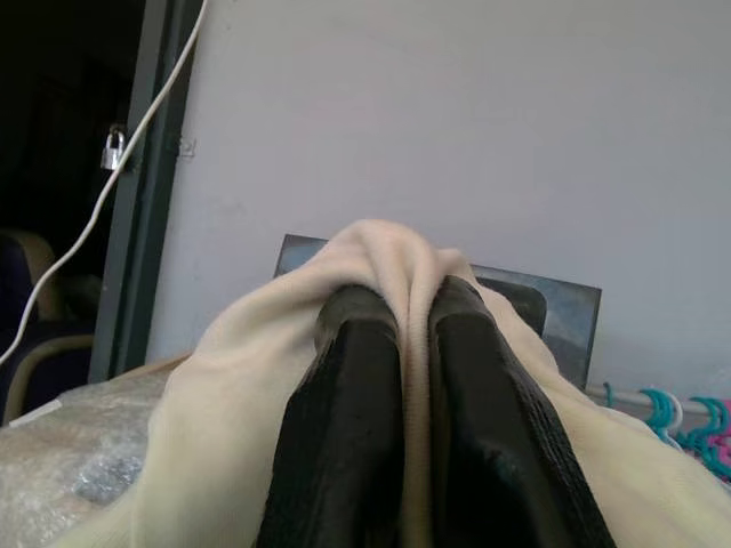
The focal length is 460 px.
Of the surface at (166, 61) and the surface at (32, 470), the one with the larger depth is the surface at (166, 61).
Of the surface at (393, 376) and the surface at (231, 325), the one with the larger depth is the surface at (231, 325).
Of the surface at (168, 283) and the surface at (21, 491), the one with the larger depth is the surface at (168, 283).
